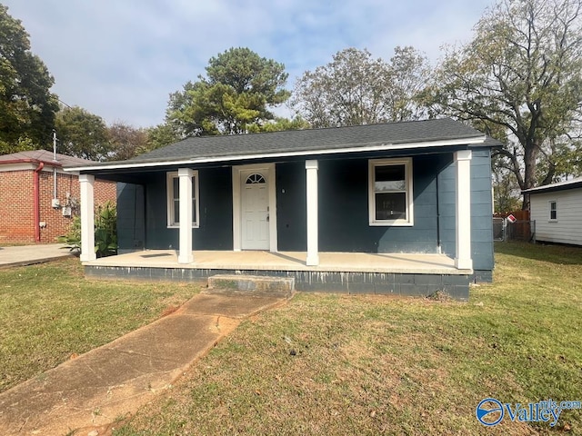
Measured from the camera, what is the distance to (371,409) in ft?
6.75

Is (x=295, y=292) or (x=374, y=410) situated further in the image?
(x=295, y=292)

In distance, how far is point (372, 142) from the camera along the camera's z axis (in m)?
4.98

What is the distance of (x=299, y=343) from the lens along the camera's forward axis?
307 centimetres

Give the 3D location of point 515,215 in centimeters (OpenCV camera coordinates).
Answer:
(1204, -12, 1633)

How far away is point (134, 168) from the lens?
6.07 metres

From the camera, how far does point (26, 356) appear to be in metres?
2.83

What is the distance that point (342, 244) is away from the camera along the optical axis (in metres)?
6.86

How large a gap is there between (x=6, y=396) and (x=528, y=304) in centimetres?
592

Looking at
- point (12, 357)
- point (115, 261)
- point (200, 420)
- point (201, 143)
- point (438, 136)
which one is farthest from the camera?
point (201, 143)

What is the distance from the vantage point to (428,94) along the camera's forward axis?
1859cm

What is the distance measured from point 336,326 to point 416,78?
21.9 meters

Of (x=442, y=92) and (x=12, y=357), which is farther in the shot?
(x=442, y=92)

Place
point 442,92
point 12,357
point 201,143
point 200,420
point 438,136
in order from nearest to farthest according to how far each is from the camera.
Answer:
point 200,420, point 12,357, point 438,136, point 201,143, point 442,92

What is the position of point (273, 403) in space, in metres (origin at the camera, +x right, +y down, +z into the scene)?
(-0.12, 1.29, 2.11)

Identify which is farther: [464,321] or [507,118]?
[507,118]

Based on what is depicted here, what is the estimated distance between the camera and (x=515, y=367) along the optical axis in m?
2.60

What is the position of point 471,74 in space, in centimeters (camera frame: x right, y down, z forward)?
(1019, -813, 1716)

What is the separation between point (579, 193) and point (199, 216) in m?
13.4

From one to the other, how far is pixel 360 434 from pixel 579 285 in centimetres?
623

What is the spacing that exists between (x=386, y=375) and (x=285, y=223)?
193 inches

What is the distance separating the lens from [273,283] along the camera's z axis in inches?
194

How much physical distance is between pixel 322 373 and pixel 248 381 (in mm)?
602
